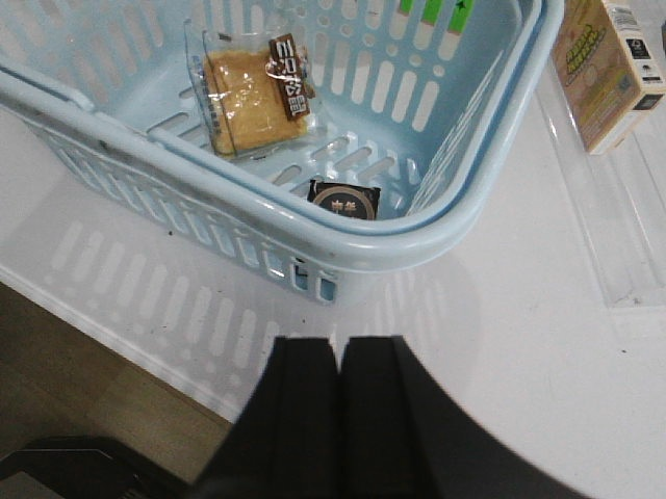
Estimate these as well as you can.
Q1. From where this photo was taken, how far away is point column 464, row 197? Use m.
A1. approx. 0.219 m

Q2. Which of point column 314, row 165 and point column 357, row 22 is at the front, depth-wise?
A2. point column 357, row 22

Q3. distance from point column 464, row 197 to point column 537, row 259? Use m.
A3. approx. 0.231 m

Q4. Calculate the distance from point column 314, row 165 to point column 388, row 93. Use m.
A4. approx. 0.084 m

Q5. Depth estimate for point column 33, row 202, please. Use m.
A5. approx. 0.406 m

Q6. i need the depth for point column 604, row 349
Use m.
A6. approx. 0.389 m

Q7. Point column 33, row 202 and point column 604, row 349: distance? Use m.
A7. approx. 0.453 m

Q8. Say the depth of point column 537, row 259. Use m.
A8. approx. 0.419 m

